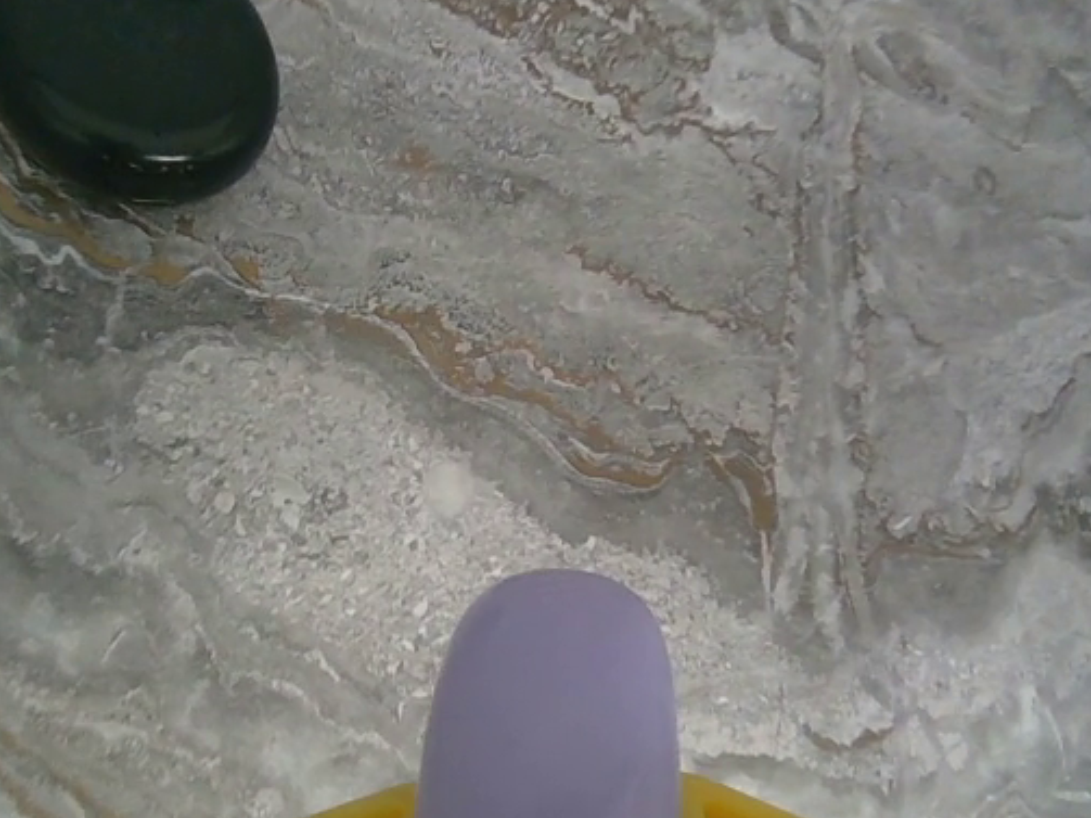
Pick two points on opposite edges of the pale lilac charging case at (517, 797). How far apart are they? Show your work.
Physical size ~ 1.9 cm
Edge pixels: (417, 797), (679, 797)
Apparent size = 679 - 417 = 262 px
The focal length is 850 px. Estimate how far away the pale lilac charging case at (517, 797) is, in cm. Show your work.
Distance from the camera = focal length * physical size / apparent size = 850 * 1.9 / 262 = 6.2 cm
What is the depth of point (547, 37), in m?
0.214
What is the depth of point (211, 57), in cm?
15.0
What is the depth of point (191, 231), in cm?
16.3
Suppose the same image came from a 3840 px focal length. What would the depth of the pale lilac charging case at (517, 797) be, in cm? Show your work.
Distance from the camera = focal length * physical size / apparent size = 3840 * 1.9 / 262 = 27.8 cm
